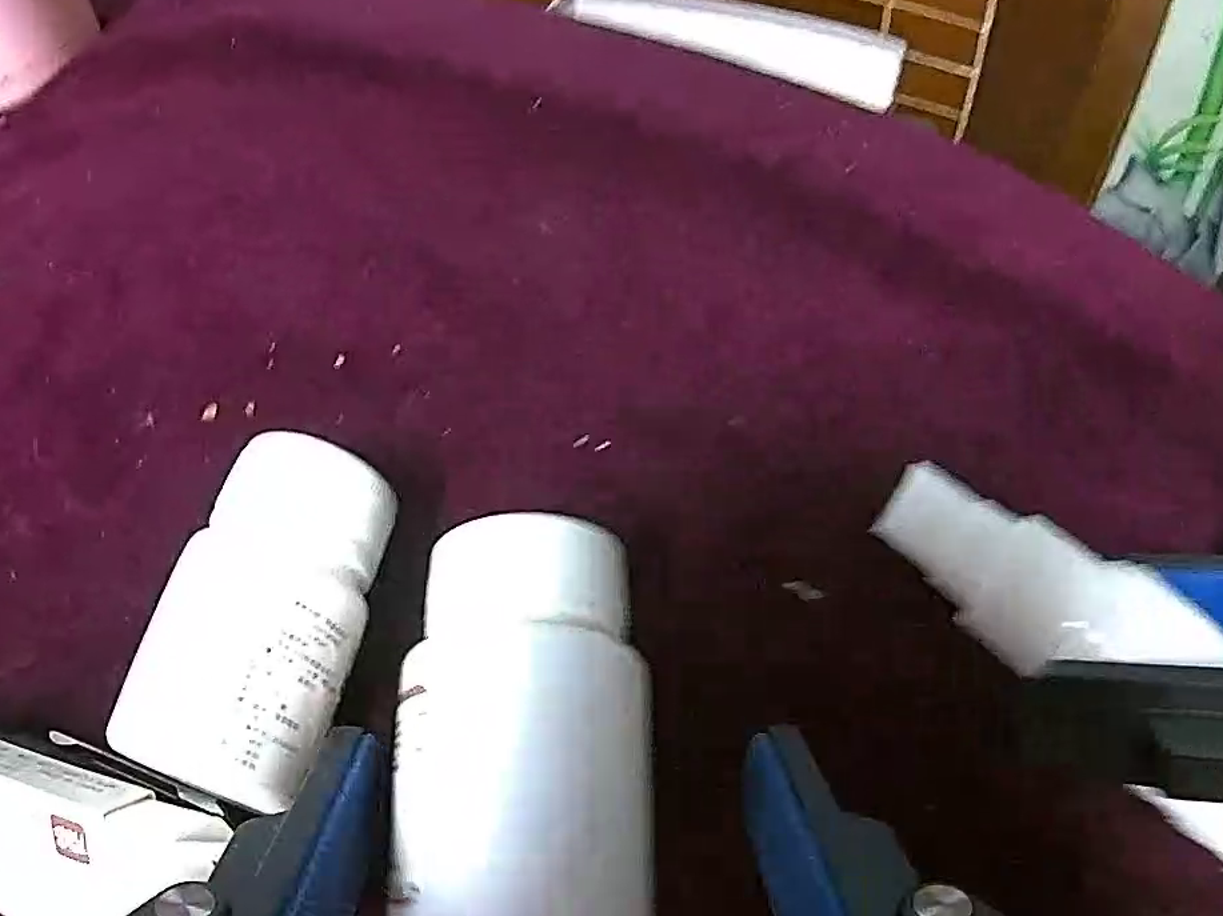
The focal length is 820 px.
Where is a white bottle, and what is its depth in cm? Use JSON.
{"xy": [526, 827], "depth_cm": 10.1}
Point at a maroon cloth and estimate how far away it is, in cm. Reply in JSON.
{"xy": [674, 298], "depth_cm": 17.5}
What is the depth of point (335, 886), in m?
0.092
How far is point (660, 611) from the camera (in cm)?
14.2
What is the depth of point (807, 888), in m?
0.080
